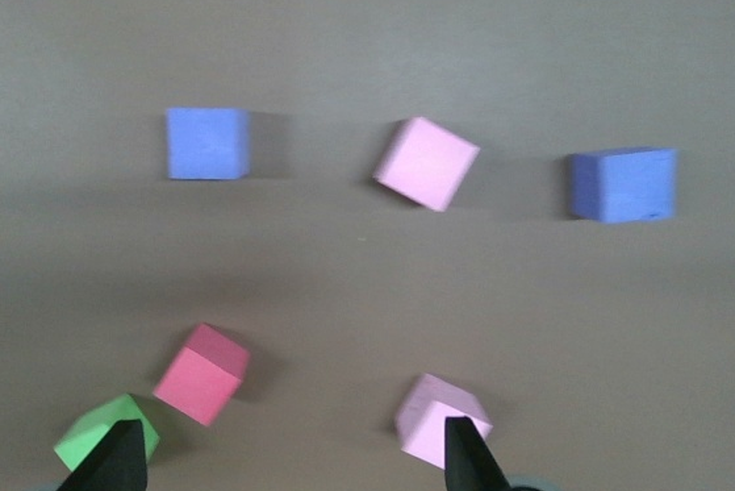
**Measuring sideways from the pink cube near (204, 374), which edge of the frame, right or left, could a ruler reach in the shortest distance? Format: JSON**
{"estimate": "left"}

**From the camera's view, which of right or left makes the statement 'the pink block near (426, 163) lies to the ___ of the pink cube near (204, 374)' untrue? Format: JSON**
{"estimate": "left"}

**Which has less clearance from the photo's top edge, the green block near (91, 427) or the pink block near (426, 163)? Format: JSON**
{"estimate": "the pink block"}

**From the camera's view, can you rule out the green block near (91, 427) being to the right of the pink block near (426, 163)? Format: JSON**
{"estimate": "yes"}

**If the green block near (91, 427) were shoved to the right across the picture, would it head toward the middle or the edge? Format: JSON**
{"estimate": "the middle"}

